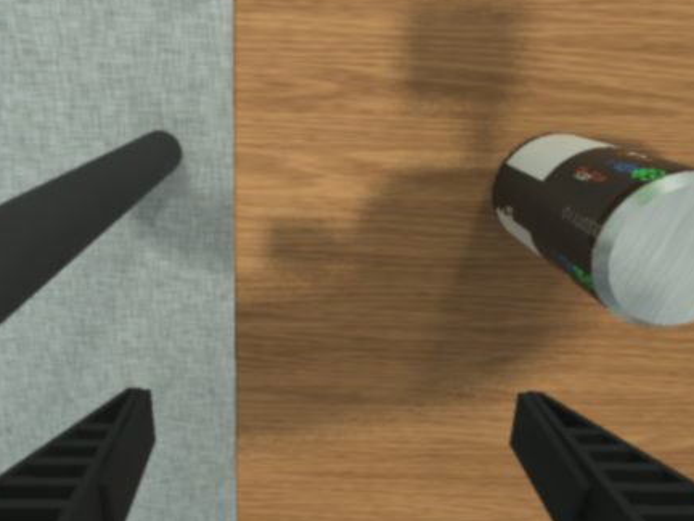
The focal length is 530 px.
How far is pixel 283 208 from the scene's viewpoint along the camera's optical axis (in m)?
0.321

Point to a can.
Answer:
(632, 227)

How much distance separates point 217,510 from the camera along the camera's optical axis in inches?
54.81

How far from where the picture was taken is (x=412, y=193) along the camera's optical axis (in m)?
0.326

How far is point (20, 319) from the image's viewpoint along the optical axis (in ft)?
3.769

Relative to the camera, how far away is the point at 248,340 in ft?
1.151

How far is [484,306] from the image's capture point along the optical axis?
358 mm

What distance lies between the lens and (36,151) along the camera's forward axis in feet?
3.356

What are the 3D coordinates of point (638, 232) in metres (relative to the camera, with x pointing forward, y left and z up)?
(0.213, -0.110, 0.011)

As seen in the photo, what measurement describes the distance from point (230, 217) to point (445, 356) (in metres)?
0.825

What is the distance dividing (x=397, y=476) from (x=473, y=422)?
7.0cm

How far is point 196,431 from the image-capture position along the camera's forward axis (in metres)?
1.299

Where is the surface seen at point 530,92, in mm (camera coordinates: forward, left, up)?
(311, -104, 96)

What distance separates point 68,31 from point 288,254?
0.907m
